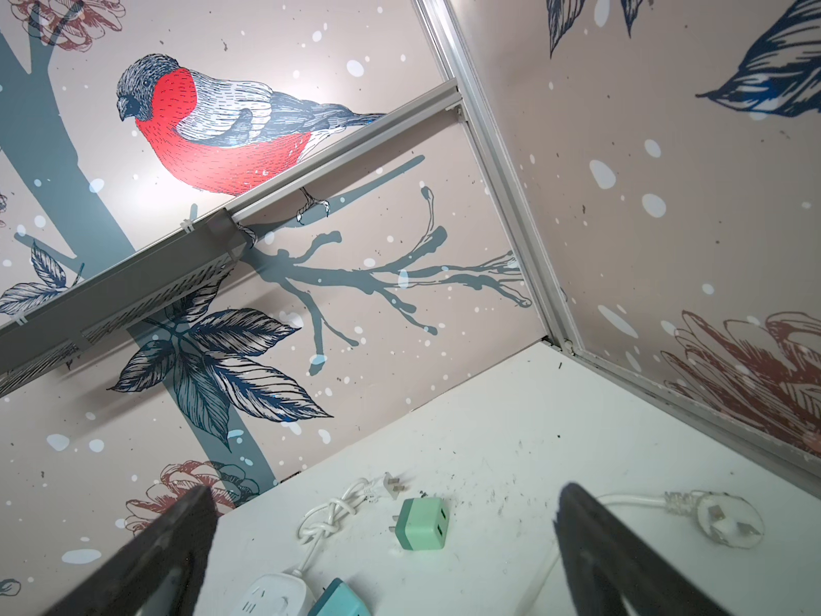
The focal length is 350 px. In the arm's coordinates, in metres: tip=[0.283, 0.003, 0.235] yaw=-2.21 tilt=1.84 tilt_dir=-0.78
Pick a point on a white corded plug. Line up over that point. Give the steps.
White corded plug: at (725, 520)
Going straight down, the gripper lands: below the image
Error right in the image: about 0.163 m
Error up in the image: about 0.123 m
Image right, in the arm's axes = (cos(yaw), sin(yaw)) = (cos(-2.21), sin(-2.21)) = (-0.597, -0.803)
Image up, in the arm's axes = (-sin(yaw), cos(yaw)) = (0.803, -0.597)
Move = error right * image right + error up * image up = 0.163 * (-0.597, -0.803) + 0.123 * (0.803, -0.597) = (0.001, -0.204) m
Target = tip + move = (0.283, 0.003) + (0.001, -0.204) = (0.284, -0.201) m
Distance to move = sqrt(0.001^2 + (-0.204)^2) = 0.204 m
Lined up already (within 0.02 m)? 0.204 >= 0.02, so no
